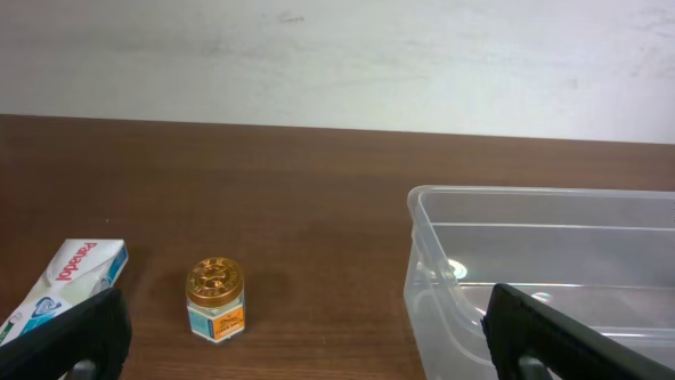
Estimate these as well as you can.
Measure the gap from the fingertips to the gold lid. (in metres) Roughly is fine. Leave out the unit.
0.18
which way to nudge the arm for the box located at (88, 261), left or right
left
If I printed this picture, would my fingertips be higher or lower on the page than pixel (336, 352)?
higher
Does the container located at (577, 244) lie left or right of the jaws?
right
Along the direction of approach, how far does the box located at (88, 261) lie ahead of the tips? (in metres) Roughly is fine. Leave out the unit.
0.16
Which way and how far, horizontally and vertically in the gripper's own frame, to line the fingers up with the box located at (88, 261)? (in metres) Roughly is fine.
left by 0.18, down by 0.12
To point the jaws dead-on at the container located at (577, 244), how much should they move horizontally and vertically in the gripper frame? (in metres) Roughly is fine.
right by 0.22, down by 0.12
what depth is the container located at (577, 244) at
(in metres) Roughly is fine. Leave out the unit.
0.31
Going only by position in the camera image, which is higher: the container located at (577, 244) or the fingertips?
the container located at (577, 244)
